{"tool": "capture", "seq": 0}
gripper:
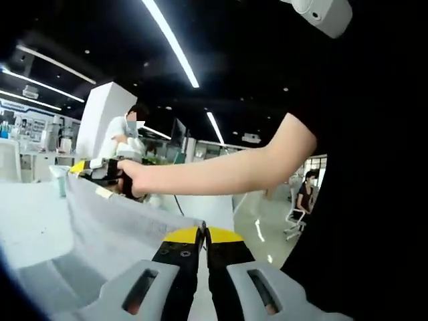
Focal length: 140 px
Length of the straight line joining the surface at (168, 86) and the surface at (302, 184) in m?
Straight line: 3.46 m.

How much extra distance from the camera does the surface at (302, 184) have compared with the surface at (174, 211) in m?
The gap is 1.24 m.

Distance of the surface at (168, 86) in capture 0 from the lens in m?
Close to 2.90 m.

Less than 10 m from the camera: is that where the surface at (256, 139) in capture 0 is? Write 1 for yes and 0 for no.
1

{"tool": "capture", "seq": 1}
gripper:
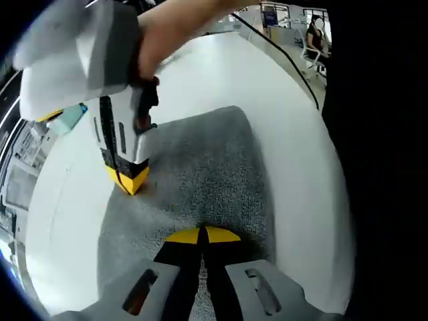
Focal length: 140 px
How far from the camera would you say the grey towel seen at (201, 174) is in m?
It's 0.13 m away.

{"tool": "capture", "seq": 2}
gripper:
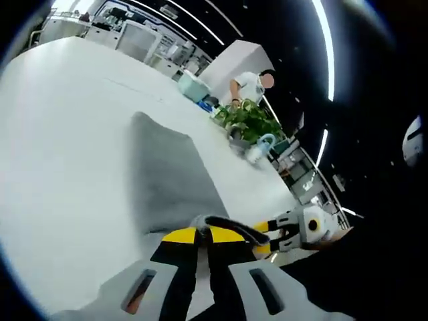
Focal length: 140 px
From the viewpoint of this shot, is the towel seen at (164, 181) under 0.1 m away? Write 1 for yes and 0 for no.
0

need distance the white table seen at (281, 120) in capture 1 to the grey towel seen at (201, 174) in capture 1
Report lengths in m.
0.14 m

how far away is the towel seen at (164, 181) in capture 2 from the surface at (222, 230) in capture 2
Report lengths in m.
About 0.15 m apart.

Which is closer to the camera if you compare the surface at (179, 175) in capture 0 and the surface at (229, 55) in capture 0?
The surface at (179, 175) in capture 0 sits closer.

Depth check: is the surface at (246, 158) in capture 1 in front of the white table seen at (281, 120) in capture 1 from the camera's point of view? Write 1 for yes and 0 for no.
1

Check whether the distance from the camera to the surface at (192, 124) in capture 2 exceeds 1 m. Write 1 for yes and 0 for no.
0

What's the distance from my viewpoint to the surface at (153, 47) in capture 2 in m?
0.74 m, roughly.

